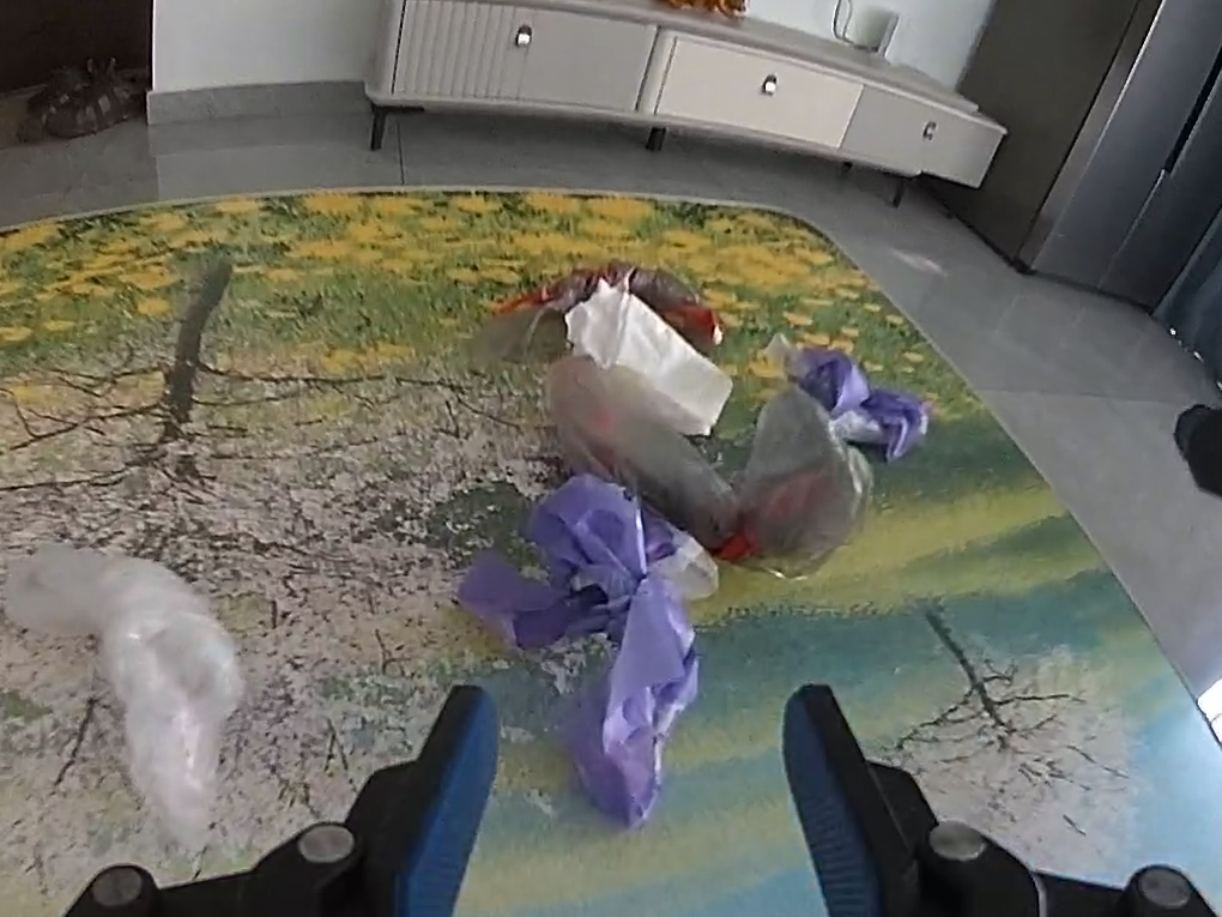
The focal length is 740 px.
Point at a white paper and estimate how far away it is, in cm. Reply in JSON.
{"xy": [608, 326], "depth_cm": 29.5}
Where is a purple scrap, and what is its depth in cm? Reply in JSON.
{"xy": [602, 548], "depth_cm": 18.6}
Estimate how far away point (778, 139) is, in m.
1.739
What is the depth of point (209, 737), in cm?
16.3
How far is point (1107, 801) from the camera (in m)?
0.213
